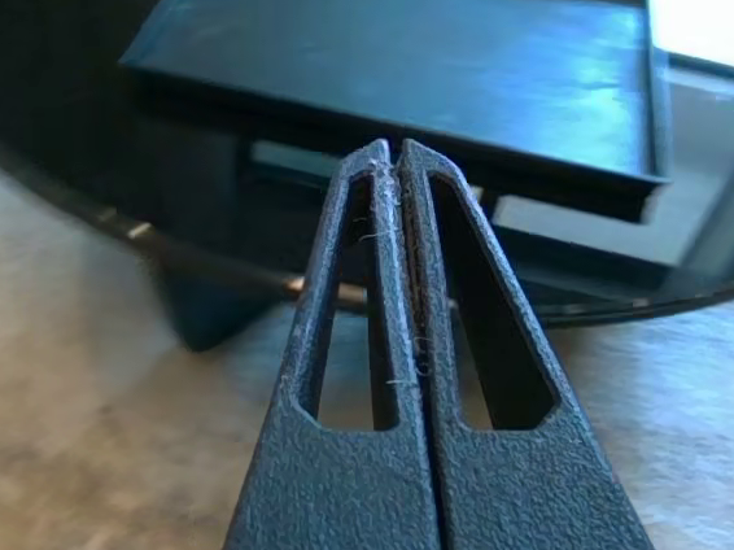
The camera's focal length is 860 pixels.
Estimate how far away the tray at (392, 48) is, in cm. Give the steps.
True size: about 37.5 cm
Edge pixels: (160, 1), (665, 105)
Apparent size = sqrt((665 - 160)^2 + (105 - 1)^2) = 516 px
Distance from the camera = focal length * true size / apparent size = 860 * 37.5 / 516 = 62.5 cm
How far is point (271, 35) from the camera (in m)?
0.62
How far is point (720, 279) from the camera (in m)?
0.50
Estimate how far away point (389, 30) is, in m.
0.63
